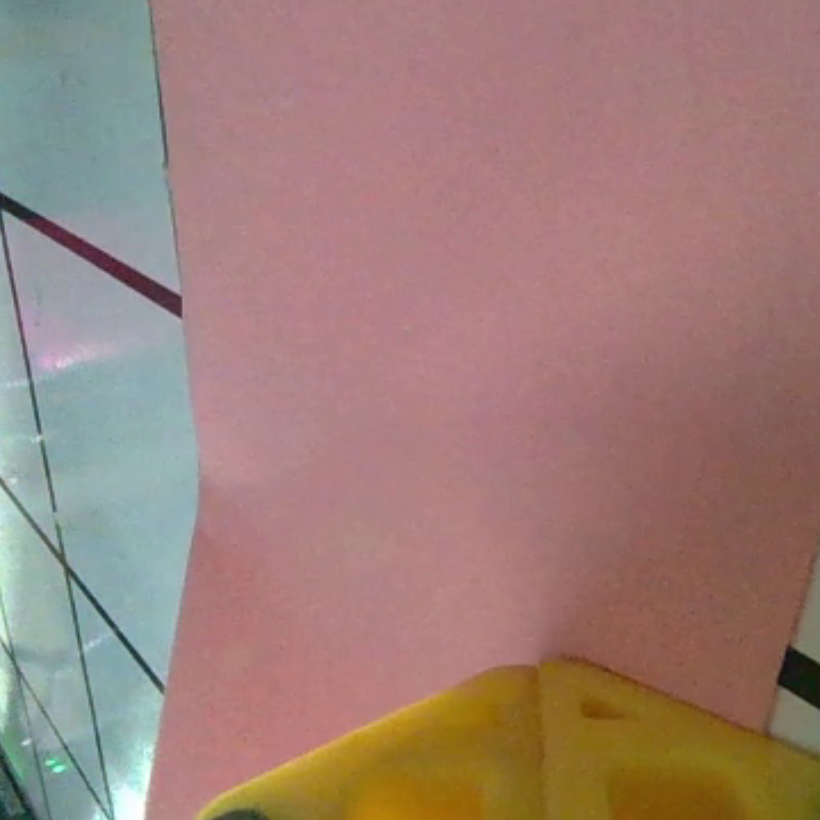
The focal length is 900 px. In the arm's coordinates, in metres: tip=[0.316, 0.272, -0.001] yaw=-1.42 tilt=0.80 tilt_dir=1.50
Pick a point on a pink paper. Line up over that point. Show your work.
Pink paper: at (547, 238)
Going straight down, the gripper lands at: (543, 713)
Gap right in the image ≈ 0.005 m
Gap up in the image ≈ 0.050 m
Image right, in the arm's axes = (cos(yaw), sin(yaw)) = (cos(-1.42), sin(-1.42)) = (0.150, -0.989)
Image up, in the arm's axes = (-sin(yaw), cos(yaw)) = (0.989, 0.150)
Move = gap right × image right + gap up × image up = 0.005 × (0.150, -0.989) + 0.050 × (0.989, 0.150) = (0.050, 0.003) m
New position = tip + move = (0.316, 0.272) + (0.050, 0.003) = (0.366, 0.275) m
Length of the move = √(0.050² + 0.003²) = 0.050 m
Lined up before the move (within 0.02 m)? 0.050 ≥ 0.02, so no
